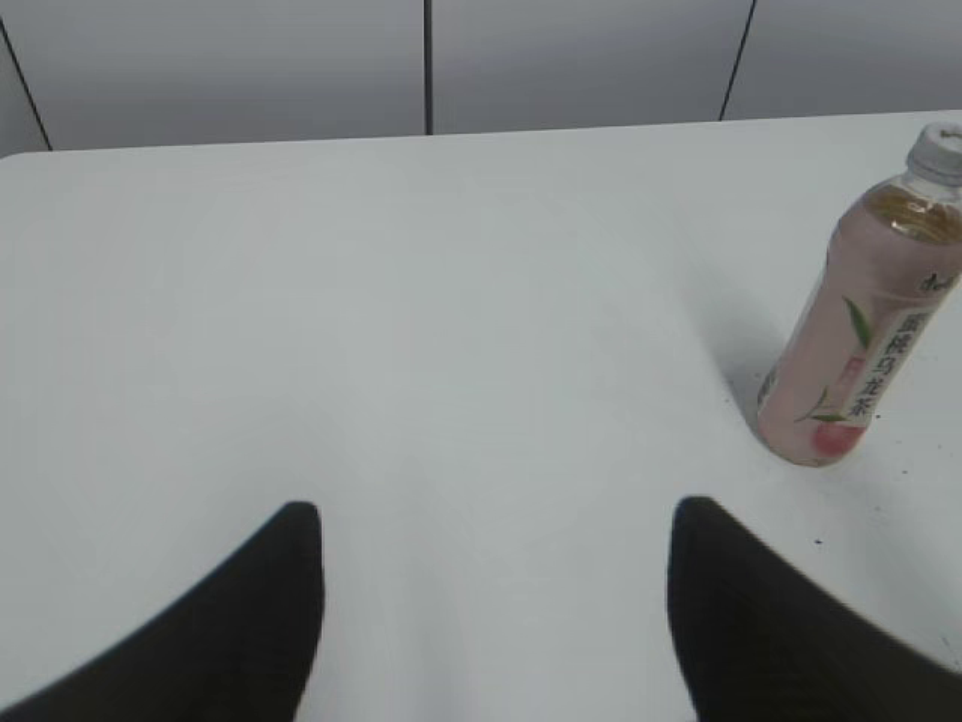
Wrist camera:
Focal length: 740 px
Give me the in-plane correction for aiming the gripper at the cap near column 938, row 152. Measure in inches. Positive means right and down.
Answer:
[8.1, -1.3]
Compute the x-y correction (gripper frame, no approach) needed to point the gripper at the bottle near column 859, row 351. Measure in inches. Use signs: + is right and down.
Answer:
[7.8, 2.9]
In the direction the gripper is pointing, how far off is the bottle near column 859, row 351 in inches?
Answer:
10.7
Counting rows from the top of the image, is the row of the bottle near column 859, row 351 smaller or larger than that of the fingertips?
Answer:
smaller
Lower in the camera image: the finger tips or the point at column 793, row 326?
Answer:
the finger tips
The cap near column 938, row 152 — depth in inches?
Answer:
13.4
